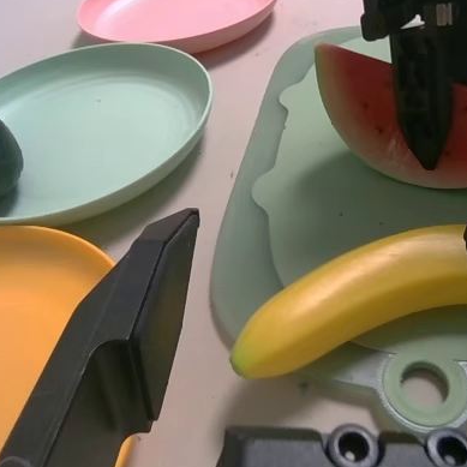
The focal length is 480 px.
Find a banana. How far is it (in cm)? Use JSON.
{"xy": [411, 271], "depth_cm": 19.8}
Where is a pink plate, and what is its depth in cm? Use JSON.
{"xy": [198, 3], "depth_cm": 48.4}
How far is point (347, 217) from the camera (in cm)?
26.6
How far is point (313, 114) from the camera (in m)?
0.34
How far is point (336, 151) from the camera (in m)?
0.31
